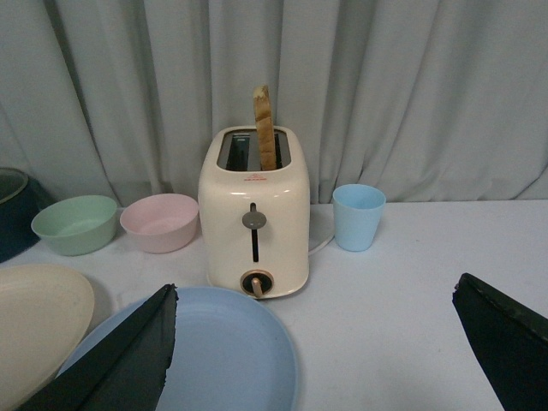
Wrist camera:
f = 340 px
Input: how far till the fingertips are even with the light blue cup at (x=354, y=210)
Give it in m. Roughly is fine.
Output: 0.33 meters
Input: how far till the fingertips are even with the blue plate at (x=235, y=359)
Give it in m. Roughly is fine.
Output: 0.16 meters
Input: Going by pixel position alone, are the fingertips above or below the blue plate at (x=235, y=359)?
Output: above
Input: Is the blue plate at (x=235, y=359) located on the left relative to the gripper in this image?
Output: yes
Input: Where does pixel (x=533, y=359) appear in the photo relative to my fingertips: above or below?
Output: below
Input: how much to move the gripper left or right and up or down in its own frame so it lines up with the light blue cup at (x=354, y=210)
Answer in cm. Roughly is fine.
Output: right by 10 centimeters, then down by 17 centimeters
